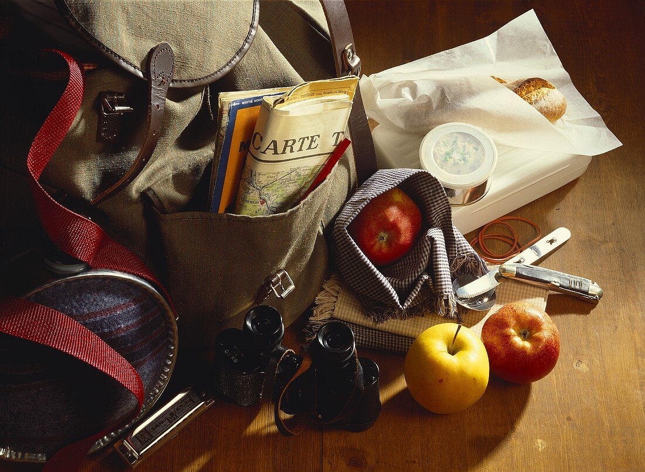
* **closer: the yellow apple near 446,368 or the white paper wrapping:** the yellow apple
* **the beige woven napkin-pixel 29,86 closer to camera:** pixel 29,86
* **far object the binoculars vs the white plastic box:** the white plastic box
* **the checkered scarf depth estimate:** 93.4 centimetres
